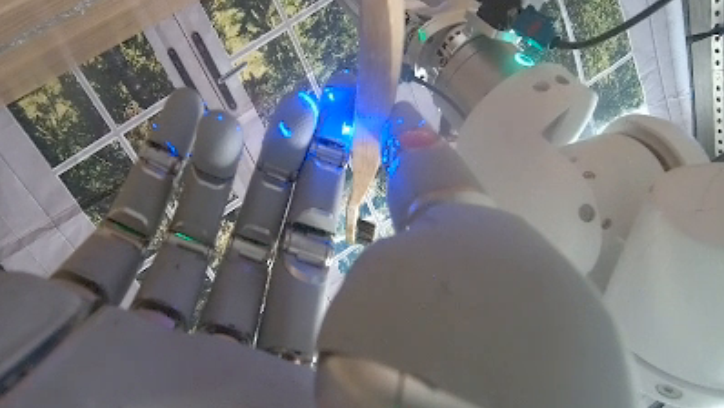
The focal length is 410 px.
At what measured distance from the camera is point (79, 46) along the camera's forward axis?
47.1cm

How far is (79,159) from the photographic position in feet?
1.940

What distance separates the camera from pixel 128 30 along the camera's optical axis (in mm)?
547

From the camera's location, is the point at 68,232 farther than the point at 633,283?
Yes

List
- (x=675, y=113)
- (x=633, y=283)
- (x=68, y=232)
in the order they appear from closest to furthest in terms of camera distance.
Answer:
(x=633, y=283)
(x=68, y=232)
(x=675, y=113)

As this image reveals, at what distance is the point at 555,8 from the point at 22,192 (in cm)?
103.1

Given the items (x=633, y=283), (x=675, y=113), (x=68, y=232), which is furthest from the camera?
(x=675, y=113)

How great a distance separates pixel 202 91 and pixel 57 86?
8.65 inches

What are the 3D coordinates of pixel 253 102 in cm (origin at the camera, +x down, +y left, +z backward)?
(-16.1, 19.1, -69.5)

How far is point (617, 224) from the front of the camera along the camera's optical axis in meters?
0.223

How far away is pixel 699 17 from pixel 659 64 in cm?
127.2

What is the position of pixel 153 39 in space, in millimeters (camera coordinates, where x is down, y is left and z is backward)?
(-240, 330, -612)

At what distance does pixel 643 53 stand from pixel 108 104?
108.8 cm

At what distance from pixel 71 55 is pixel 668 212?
2.018 ft

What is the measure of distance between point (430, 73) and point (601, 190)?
0.425ft

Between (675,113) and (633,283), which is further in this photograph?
(675,113)

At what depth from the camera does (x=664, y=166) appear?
233mm

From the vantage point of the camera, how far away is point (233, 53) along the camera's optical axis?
2.194ft

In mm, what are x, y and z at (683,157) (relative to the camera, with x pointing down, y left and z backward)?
(-19, -150, -230)

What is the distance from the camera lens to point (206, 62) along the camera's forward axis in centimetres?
65.2

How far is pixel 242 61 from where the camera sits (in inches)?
26.65

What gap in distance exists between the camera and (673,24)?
103.9 cm
